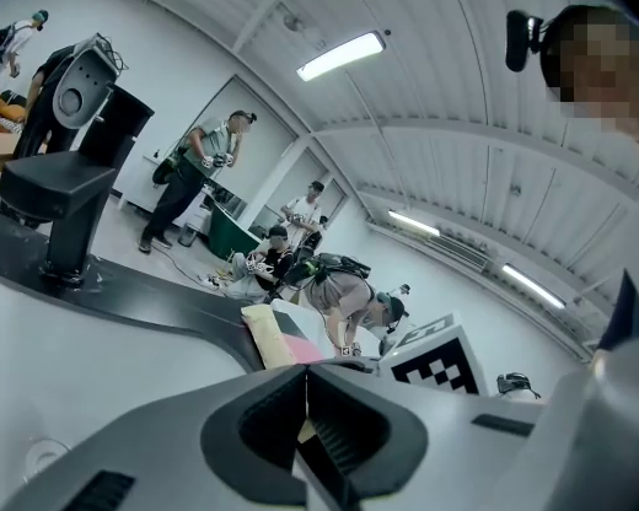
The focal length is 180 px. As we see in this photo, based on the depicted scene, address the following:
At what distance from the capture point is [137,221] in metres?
1.722

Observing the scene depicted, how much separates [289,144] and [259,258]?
8.885 ft

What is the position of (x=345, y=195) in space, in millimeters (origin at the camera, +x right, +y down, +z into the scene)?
(654, -1467, 4526)

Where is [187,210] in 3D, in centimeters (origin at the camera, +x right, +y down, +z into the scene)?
(-186.7, -68.9, 228.3)

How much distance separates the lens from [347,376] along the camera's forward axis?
0.086 m

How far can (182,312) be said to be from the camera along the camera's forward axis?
19.9 cm

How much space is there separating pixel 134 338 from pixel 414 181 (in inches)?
145.62

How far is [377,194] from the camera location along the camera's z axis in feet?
13.113

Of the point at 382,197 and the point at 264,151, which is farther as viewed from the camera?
the point at 382,197

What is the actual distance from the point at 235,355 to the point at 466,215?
12.182 feet

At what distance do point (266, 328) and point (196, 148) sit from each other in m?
2.039

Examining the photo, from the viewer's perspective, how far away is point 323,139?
3.425m

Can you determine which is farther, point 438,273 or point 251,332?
point 438,273

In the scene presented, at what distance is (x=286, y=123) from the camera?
3.129 meters

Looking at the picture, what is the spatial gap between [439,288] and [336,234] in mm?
2716

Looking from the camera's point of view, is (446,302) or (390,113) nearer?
(390,113)

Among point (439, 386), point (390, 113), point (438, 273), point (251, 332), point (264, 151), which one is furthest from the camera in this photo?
point (438, 273)

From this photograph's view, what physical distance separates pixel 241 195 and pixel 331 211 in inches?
83.80

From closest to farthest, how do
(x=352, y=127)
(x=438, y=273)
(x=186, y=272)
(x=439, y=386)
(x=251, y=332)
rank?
(x=439, y=386) < (x=251, y=332) < (x=186, y=272) < (x=352, y=127) < (x=438, y=273)

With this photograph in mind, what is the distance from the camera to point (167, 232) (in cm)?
211.0

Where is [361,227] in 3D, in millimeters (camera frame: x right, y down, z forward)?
(1167, -769, 5117)

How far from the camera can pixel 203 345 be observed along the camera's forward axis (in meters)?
0.185

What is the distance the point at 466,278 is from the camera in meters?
3.508
